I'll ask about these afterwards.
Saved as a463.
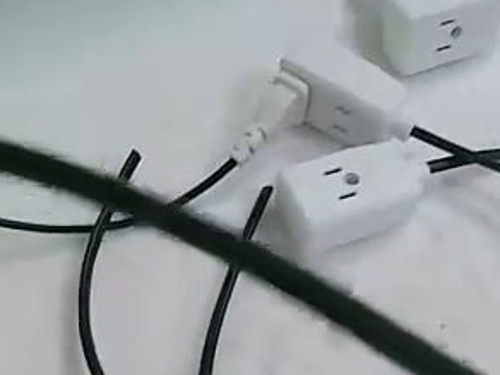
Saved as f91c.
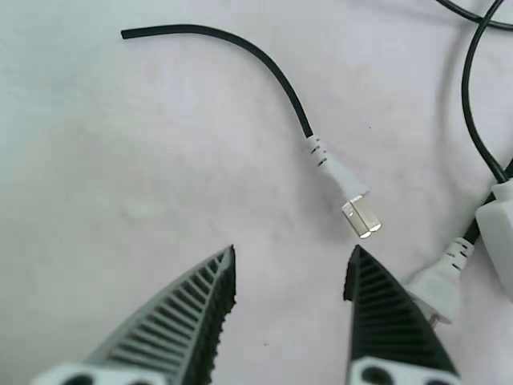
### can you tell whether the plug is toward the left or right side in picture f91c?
right

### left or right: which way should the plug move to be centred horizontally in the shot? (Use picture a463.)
left

